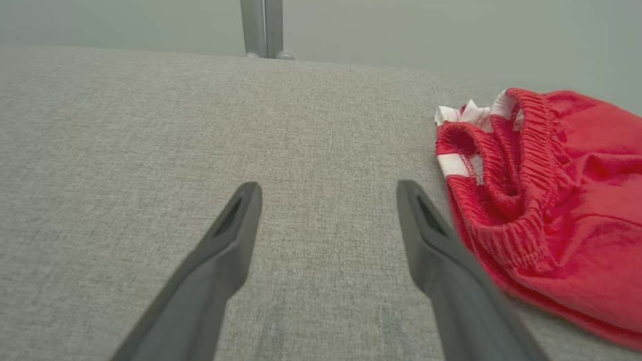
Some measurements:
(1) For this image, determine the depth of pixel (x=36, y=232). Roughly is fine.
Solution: 6 in
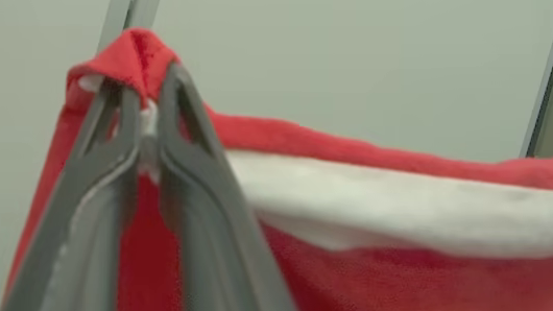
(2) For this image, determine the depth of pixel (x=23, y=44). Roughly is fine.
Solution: 21 in
